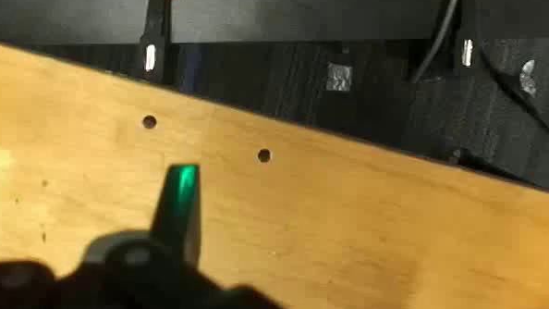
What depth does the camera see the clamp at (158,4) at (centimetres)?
Around 49.1 cm.

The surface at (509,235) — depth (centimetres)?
Maybe 48.2 cm.

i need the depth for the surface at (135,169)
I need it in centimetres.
Close to 46.1 cm.

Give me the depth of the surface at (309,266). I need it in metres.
The surface at (309,266) sits about 0.480 m away.

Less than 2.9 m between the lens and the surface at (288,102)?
Yes

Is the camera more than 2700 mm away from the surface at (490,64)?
No

